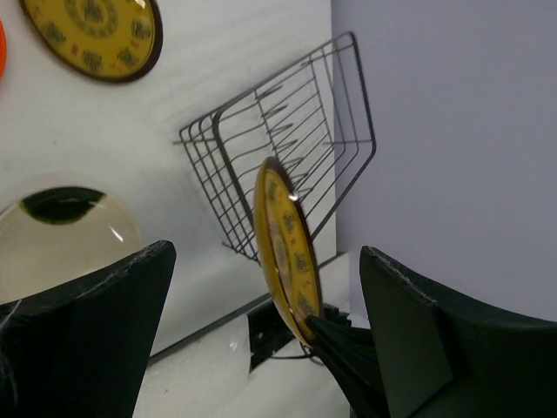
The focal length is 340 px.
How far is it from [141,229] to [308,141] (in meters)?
0.41

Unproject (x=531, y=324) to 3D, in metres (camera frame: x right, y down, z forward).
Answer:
(0.047, 0.021, 0.062)

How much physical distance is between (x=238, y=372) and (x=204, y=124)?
0.42 metres

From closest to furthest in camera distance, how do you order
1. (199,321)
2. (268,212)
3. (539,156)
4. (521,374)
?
(521,374) → (268,212) → (199,321) → (539,156)

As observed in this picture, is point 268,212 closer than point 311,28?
Yes

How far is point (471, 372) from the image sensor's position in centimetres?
6.2

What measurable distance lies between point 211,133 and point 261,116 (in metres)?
0.13

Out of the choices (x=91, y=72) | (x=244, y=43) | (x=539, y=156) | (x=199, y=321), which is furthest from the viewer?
(x=539, y=156)

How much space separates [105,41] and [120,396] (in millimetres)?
394

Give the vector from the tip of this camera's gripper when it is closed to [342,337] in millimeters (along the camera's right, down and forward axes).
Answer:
(56, 82, 119)

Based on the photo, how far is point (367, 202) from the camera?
0.84 metres

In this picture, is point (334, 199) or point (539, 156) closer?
point (539, 156)

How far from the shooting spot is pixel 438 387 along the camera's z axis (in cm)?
7.5

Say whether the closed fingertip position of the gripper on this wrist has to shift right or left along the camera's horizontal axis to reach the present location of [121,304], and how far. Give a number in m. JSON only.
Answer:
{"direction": "left", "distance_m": 0.041}

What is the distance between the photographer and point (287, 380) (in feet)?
2.37

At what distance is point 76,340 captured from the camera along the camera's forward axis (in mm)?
80

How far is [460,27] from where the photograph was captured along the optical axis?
662 mm

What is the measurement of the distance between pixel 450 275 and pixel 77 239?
72.4cm

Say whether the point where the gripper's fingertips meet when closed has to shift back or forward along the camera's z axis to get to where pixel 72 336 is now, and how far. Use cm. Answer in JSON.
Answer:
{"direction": "back", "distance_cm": 7.1}

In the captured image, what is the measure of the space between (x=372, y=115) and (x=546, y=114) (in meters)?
0.33

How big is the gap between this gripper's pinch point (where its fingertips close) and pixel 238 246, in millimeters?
423

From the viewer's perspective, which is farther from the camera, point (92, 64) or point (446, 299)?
point (92, 64)

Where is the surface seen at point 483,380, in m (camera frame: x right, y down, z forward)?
(0.036, 0.030, 0.060)

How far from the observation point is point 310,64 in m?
0.71

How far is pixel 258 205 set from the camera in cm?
23.3

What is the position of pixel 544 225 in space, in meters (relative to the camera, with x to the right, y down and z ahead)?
(0.501, 0.026, 0.637)

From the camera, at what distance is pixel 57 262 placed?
348 millimetres
